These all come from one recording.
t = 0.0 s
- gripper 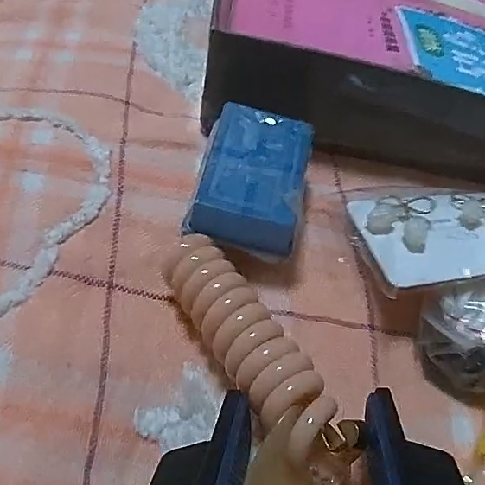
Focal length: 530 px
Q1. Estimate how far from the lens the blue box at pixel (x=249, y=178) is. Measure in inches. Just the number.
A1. 5.8

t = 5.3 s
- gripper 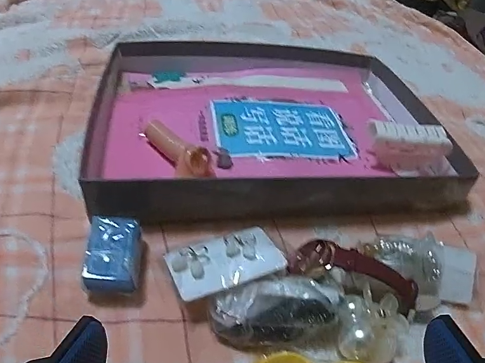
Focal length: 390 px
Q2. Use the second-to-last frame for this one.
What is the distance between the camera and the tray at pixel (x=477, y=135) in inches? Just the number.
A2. 7.3

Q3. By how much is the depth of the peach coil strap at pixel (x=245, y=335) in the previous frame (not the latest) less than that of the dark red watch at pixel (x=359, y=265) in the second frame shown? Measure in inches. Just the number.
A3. 4.0

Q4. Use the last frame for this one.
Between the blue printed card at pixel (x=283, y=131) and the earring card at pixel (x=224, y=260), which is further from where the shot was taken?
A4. blue printed card

